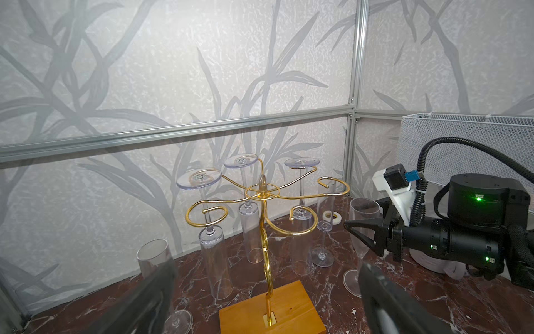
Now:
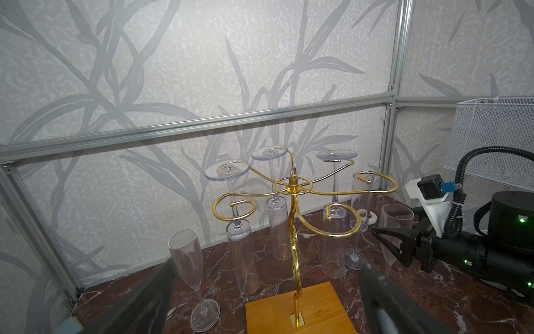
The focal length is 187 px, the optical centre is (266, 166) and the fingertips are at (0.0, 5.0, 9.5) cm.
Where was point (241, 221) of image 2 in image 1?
[214, 227]
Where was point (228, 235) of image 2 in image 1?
[200, 242]
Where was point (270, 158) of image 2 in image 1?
[241, 166]
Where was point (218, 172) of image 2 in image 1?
[190, 180]
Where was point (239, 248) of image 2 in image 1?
[212, 255]
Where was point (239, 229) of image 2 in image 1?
[211, 235]
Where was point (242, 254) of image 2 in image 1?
[215, 261]
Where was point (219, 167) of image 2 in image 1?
[191, 176]
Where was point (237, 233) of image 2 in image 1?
[210, 240]
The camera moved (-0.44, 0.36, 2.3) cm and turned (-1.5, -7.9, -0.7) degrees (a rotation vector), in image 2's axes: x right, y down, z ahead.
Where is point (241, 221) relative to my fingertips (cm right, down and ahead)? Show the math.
Same point in image 1: (214, 227)
Lens distortion: small
With the camera's turn undone = (214, 227) rotated by (1.5, 7.9, 0.7) degrees = (241, 220)
Shift in y = 220 − 221 = -1 px, too small to triangulate
Depth by eye ≈ 34.7 cm
Right of the camera ≈ -4.5 cm
Down from the camera ≈ 9.6 cm
From the fingertips = (right, down, depth) − fingertips = (-4.5, 9.6, 34.7) − (0.0, 5.0, 9.5) = (-4.5, 4.6, 25.2) cm
Between the fingers? no
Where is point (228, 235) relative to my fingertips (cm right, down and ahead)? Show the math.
Same point in image 1: (200, 242)
Lens distortion: small
With the camera's turn undone = (200, 242) rotated by (1.5, 7.9, 0.7) degrees = (227, 233)
Shift in y = 233 − 235 = -2 px, too small to triangulate
Depth by eye ≈ 33.1 cm
Right of the camera ≈ -6.7 cm
Down from the camera ≈ 11.5 cm
From the fingertips = (right, down, depth) − fingertips = (-6.7, 11.5, 33.1) − (0.0, 5.0, 9.5) = (-6.7, 6.5, 23.6) cm
Between the fingers? no
